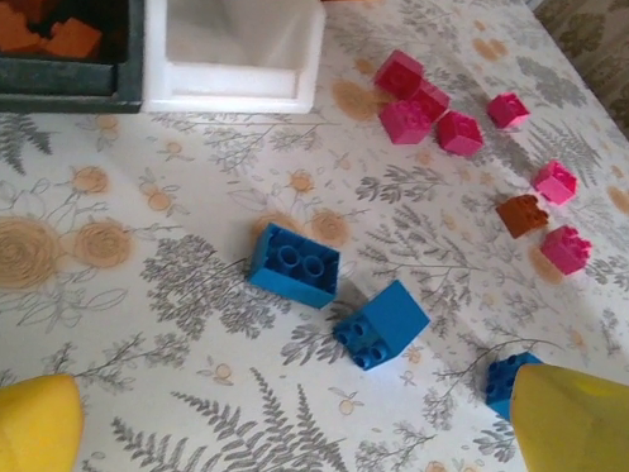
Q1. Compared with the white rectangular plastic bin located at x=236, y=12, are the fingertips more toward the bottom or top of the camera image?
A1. The fingertips are nearer the bottom of the camera image than the white rectangular plastic bin located at x=236, y=12.

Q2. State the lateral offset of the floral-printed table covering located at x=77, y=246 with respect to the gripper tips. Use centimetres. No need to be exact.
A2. Should be 11 centimetres to the left.

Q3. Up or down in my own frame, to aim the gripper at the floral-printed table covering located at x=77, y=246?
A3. The gripper should go down.

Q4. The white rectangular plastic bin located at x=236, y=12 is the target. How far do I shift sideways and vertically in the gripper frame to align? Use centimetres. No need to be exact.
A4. Move 4 centimetres to the left and 5 centimetres up.

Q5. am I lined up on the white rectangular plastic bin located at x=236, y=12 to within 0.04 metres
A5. no

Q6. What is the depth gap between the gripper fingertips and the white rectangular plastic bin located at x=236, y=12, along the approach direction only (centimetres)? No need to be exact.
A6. Roughly 35 centimetres ahead of the tips.

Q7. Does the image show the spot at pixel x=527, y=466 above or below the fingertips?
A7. The spot at pixel x=527, y=466 appears below the fingertips in the image.

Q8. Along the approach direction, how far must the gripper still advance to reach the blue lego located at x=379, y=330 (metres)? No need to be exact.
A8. 0.14 metres from the fingertips.

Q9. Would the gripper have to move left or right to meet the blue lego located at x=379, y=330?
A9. I'd say right.

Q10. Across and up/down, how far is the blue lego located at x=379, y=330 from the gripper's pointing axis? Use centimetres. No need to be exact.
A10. To line the gripper up with the blue lego located at x=379, y=330 in its own frame, it should move 5 centimetres to the right and 10 centimetres down.

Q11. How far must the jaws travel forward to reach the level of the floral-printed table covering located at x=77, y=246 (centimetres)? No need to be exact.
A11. 15 centimetres ahead.

